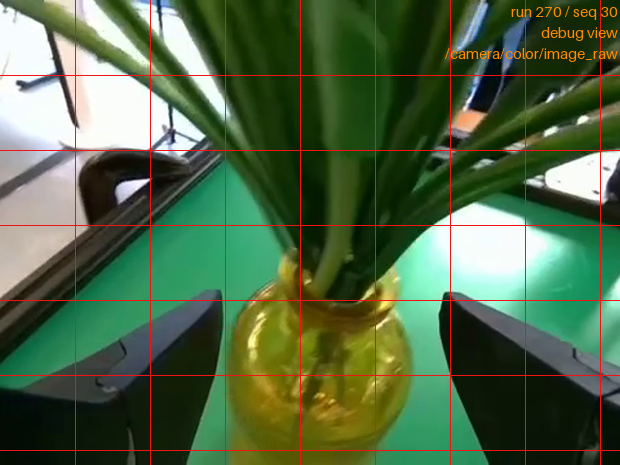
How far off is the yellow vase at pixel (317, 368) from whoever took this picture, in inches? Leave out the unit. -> 4.0
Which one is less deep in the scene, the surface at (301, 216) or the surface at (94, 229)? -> surface at (301, 216)
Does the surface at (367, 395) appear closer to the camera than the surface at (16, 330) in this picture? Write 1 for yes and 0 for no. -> 1
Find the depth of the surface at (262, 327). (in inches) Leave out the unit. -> 4.3
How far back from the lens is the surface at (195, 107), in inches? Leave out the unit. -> 2.8
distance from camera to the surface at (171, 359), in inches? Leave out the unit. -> 2.8
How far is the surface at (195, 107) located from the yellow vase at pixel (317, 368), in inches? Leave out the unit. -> 2.6
